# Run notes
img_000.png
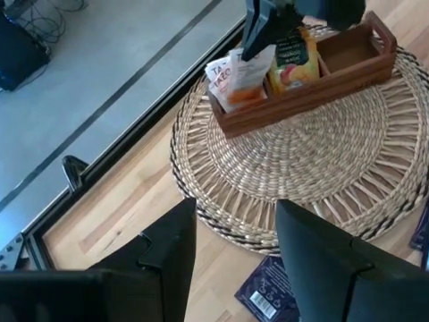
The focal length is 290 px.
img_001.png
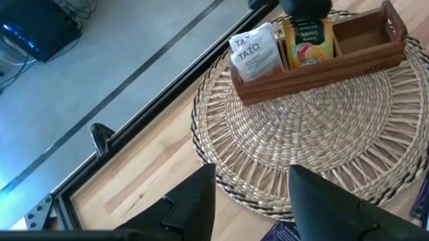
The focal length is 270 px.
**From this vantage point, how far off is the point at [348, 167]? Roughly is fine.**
342mm

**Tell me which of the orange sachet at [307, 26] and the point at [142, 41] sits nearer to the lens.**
the orange sachet at [307, 26]

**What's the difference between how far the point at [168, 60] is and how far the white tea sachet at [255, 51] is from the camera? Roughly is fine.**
1667mm

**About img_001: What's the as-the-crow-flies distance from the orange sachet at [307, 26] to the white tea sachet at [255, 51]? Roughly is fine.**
81mm

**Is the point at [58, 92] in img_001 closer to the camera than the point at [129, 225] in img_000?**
no

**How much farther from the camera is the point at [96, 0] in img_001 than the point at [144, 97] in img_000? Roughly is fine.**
1011mm

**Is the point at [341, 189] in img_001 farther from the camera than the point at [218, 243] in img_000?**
no

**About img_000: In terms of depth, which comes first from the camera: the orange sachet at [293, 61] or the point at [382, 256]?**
the point at [382, 256]

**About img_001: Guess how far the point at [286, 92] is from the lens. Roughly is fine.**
421mm

